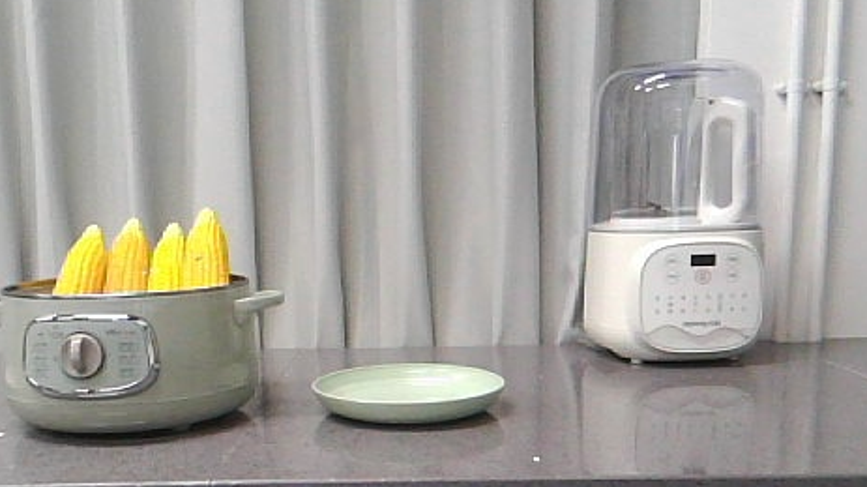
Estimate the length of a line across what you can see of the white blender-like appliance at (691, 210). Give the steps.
Actual span ≈ 19.7 cm
Endpoints: (594, 210), (755, 210)
Span in the image = 755 - 594 = 161 px
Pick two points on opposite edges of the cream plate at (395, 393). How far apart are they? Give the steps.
Actual span ≈ 18.0 cm
Endpoints: (315, 393), (500, 393)
Span in the image = 500 - 315 = 185 px
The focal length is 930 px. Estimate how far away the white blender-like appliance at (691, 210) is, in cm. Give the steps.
Depth = focal length * actual span / span in the image = 930 * 19.7 / 161 = 113.8 cm
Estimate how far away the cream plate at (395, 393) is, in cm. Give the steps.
Depth = focal length * actual span / span in the image = 930 * 18.0 / 185 = 90.5 cm
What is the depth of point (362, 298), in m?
1.318
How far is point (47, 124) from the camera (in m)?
1.269
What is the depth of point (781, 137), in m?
1.204
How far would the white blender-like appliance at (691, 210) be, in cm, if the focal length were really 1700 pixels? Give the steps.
Depth = focal length * actual span / span in the image = 1700 * 19.7 / 161 = 208.0 cm
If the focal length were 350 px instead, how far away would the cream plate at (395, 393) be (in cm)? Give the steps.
Depth = focal length * actual span / span in the image = 350 * 18.0 / 185 = 34.1 cm
